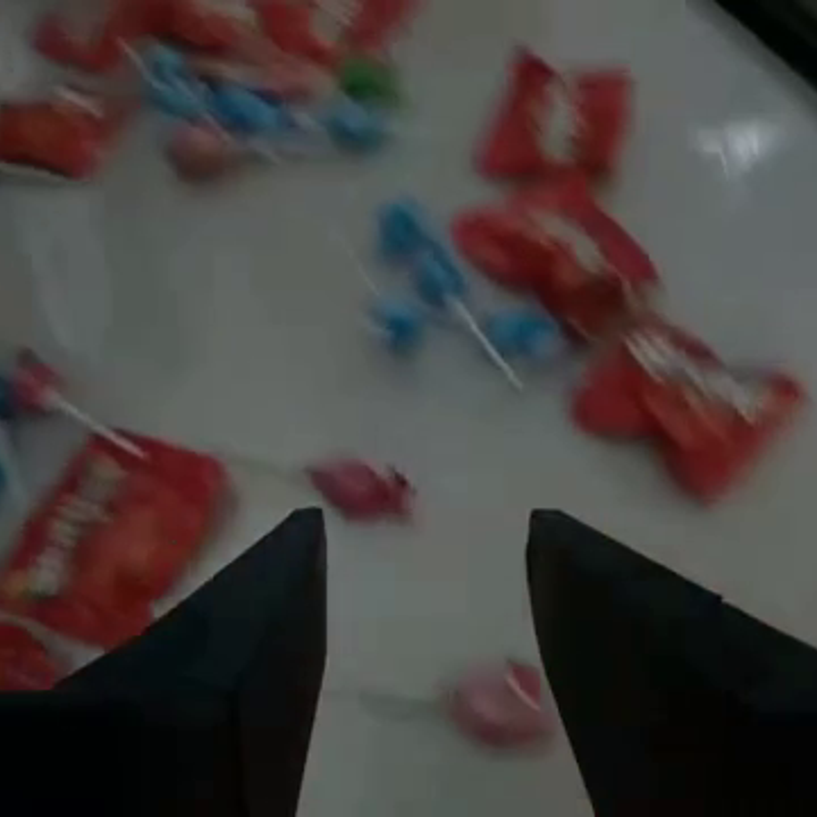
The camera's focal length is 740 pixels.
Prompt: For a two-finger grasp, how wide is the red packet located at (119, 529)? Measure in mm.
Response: Approx. 81 millimeters.

